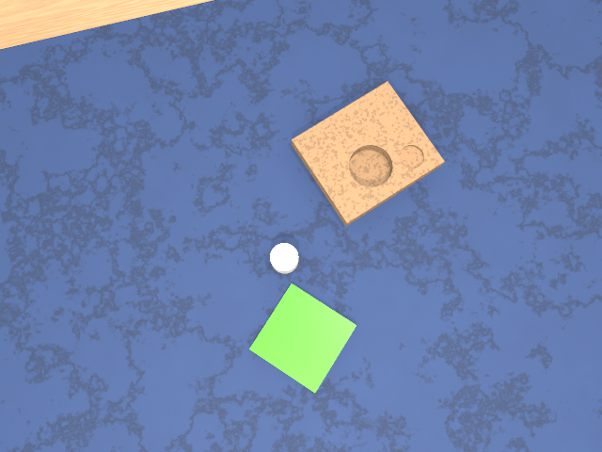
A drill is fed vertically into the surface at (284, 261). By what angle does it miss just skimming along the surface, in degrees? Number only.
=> 90
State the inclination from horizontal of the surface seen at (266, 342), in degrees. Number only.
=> 0
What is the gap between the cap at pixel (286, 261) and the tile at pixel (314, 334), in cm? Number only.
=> 1
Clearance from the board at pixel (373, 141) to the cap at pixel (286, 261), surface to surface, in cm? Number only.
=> 6
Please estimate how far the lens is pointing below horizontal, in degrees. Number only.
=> 79
